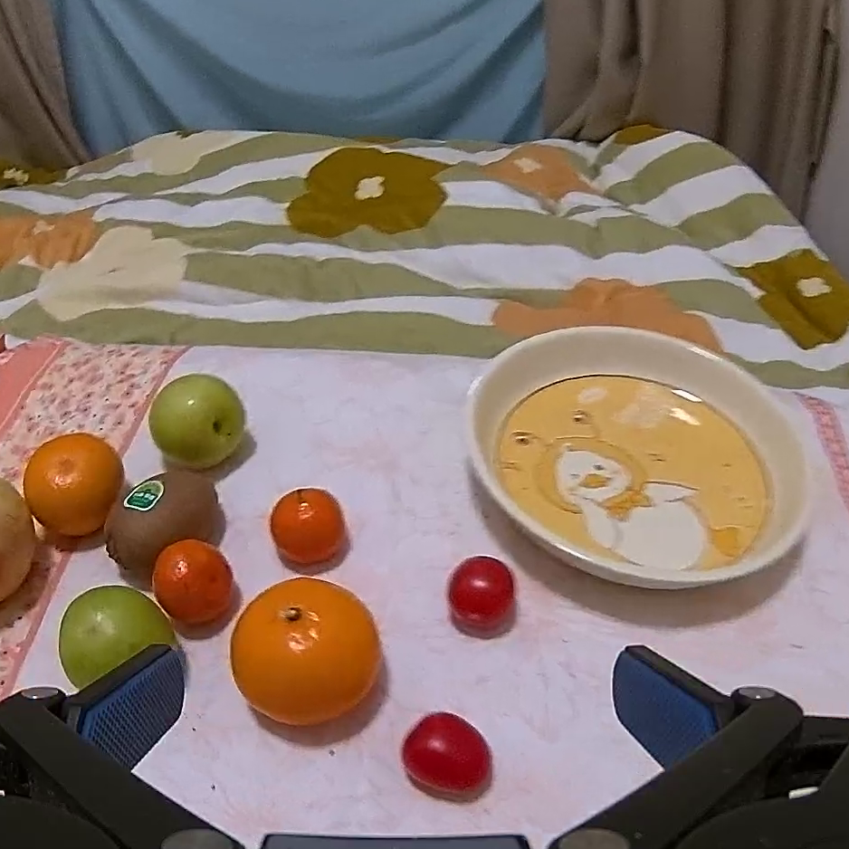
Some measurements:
### If the wrist camera rolled 180 degrees about its lens axis, on which side of the large orange at [304, 639] would the red tomato at [445, 754] appear, right or left?
a) right
b) left
b) left

### Suppose the length of the red tomato at [445, 754] minus the length of the large orange at [304, 639] came out above zero. Must something have gone wrong?
a) no
b) yes
b) yes

### Putting the large orange at [304, 639] and the red tomato at [445, 754] in a lunchbox without changing their sideways order in the image, on which side does the large orange at [304, 639] end up: left or right?
a) left
b) right
a) left

### Which of the red tomato at [445, 754] or the large orange at [304, 639] would leave more free room in a box after being packed?
a) the large orange
b) the red tomato
b) the red tomato

